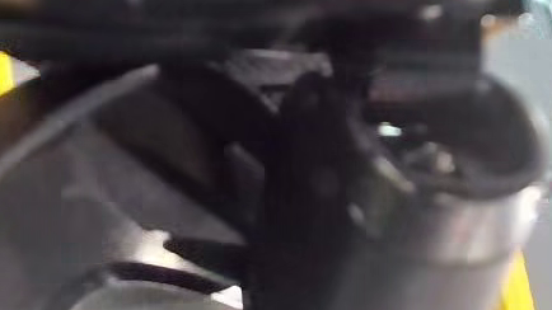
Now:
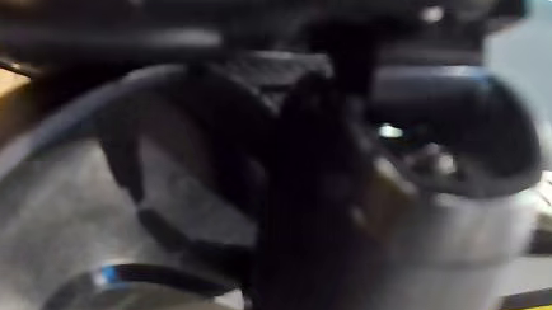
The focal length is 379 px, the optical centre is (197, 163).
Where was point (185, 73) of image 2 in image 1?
on the gripper
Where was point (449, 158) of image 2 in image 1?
on the gripper
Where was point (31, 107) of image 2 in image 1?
on the gripper
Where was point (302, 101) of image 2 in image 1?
on the gripper
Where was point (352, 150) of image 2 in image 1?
on the gripper
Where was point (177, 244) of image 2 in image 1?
moved
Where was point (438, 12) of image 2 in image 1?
on the gripper
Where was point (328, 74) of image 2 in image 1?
on the gripper
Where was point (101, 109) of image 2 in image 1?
on the gripper
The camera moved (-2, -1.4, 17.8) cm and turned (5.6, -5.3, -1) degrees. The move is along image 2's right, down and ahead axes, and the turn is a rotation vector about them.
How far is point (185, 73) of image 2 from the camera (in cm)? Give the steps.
Match in image 1: it moves with the camera, so can't triangulate
Depth by eye: about 6.7 cm
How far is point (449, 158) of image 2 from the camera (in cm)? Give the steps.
Match in image 1: it moves with the camera, so can't triangulate
Depth by eye: about 4.7 cm
